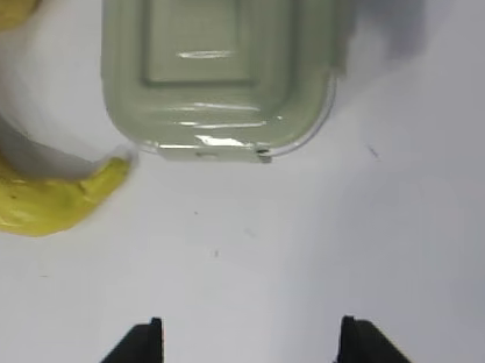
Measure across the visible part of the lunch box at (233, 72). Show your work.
Real span: about 10.2 cm
Edge pixels: (101, 72), (341, 72)
Span in pixels = 341 - 101 = 240 px
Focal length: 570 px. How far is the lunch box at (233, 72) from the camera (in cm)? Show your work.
Distance = focal length * real span / span in pixels = 570 * 10.2 / 240 = 24.2 cm
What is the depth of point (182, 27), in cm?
23.0
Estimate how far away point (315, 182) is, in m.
0.275
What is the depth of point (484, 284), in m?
0.251
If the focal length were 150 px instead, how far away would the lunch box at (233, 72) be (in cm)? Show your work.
Distance = focal length * real span / span in pixels = 150 * 10.2 / 240 = 6.4 cm
